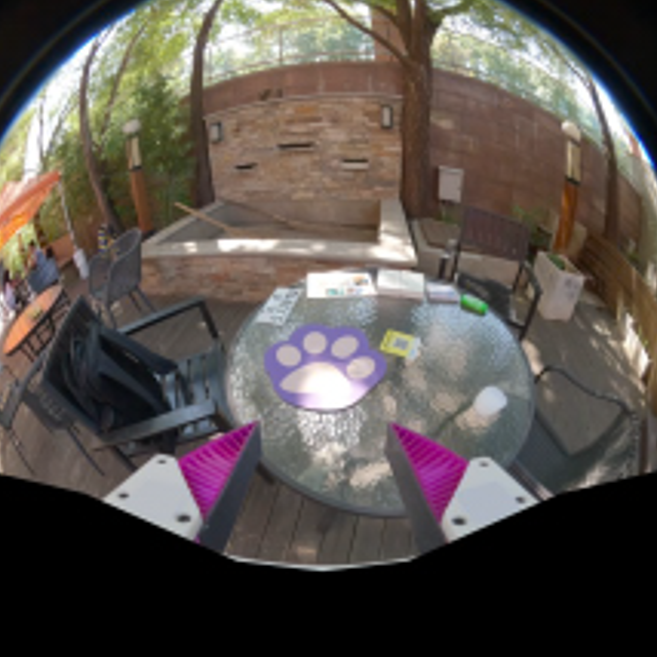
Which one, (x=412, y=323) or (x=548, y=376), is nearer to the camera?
(x=412, y=323)

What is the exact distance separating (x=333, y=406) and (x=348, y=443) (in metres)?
0.09

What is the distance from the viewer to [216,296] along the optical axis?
2148 millimetres

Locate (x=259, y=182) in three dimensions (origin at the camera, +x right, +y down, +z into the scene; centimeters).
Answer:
(-94.3, -201.3, 323.2)

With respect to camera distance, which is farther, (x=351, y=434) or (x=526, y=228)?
(x=526, y=228)

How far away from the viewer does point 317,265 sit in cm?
179.4

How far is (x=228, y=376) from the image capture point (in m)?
0.59

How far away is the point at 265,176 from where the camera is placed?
10.382 feet

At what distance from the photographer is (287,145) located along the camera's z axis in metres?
2.83

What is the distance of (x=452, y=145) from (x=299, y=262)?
2803 mm

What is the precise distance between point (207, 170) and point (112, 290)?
8.713 ft

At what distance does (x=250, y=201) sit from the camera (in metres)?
3.42

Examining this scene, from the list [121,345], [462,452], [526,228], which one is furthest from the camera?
[526,228]

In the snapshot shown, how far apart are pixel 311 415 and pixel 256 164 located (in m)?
3.62

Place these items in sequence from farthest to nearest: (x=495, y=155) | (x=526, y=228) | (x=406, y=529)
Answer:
(x=495, y=155), (x=526, y=228), (x=406, y=529)

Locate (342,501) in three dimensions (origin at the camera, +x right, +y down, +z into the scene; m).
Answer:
(0.024, 0.280, 0.368)

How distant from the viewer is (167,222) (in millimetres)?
2901

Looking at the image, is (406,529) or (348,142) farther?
(348,142)

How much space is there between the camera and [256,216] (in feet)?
11.61

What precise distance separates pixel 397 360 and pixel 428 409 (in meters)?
0.15

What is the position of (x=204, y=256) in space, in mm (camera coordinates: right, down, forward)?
(-973, -567, 1899)

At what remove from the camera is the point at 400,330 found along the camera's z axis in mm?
700

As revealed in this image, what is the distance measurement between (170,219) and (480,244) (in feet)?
11.61
